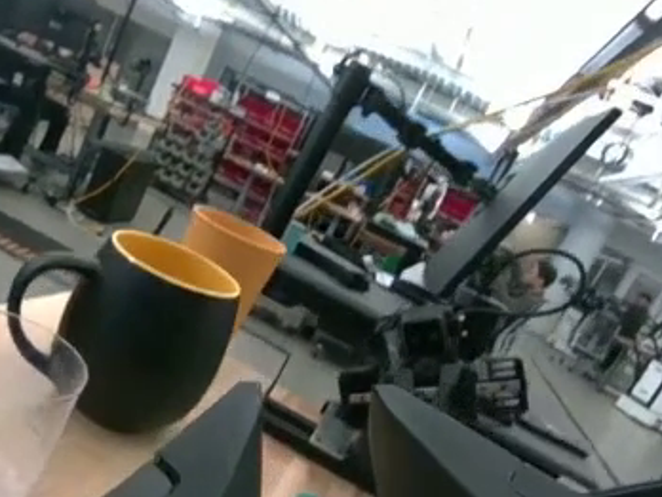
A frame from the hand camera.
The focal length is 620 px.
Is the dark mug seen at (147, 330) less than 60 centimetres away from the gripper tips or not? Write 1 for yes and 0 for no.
1
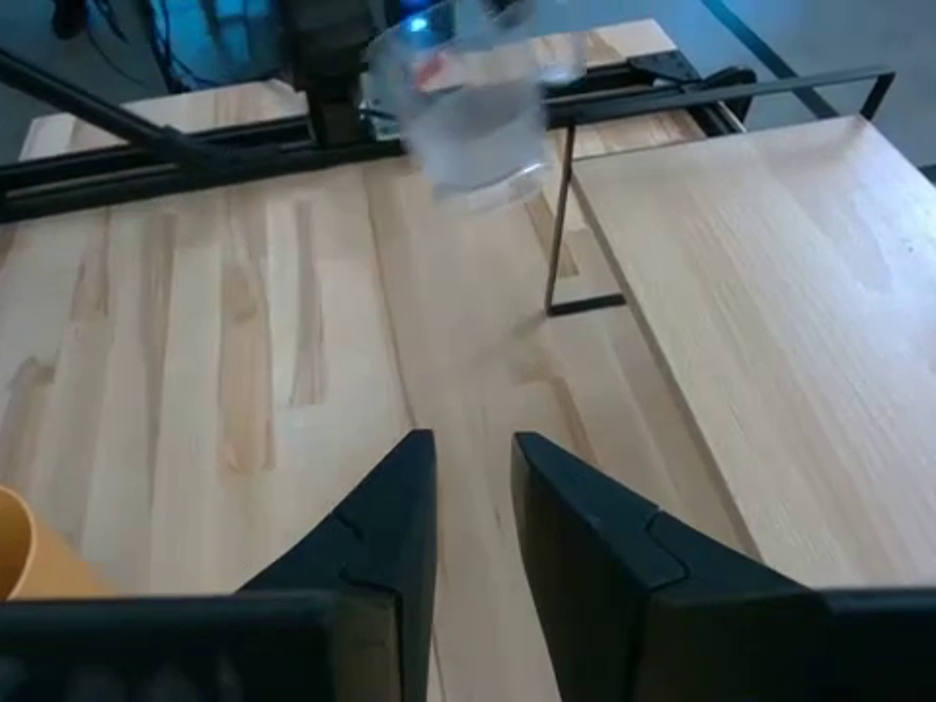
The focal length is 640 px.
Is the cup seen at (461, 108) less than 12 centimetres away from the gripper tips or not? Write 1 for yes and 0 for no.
0
